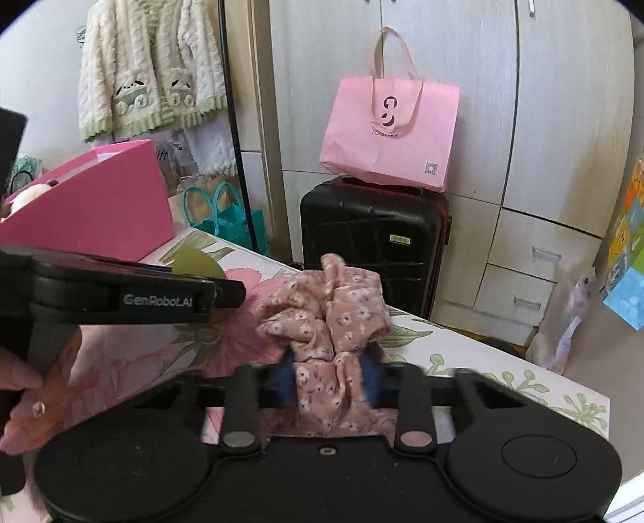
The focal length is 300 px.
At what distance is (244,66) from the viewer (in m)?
0.877

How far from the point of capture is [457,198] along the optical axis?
0.755m

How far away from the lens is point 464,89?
0.570 metres

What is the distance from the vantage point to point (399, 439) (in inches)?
2.18

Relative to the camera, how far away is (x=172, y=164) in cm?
134.9

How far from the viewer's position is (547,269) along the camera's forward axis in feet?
2.380

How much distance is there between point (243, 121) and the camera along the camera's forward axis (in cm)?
103.4

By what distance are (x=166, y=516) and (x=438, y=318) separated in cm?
109.3

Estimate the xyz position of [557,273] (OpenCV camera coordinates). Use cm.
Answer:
(70.1, -3.3, 71.0)

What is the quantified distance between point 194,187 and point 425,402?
1157 mm

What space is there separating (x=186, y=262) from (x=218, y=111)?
1063mm

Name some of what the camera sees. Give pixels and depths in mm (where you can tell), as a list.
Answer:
- pink paper bag [390,136]: 622 mm
- crumpled pink floral cloth [326,318]: 133 mm
- black hard-shell suitcase [374,241]: 685 mm
- white plush toy [30,195]

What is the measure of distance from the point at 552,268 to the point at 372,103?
0.698 metres

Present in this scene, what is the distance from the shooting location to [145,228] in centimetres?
25.7

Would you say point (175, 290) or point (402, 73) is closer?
point (175, 290)

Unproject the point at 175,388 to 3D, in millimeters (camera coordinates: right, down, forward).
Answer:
(-44, 31, 76)

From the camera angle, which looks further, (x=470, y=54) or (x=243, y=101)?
(x=243, y=101)

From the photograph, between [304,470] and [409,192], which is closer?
[304,470]
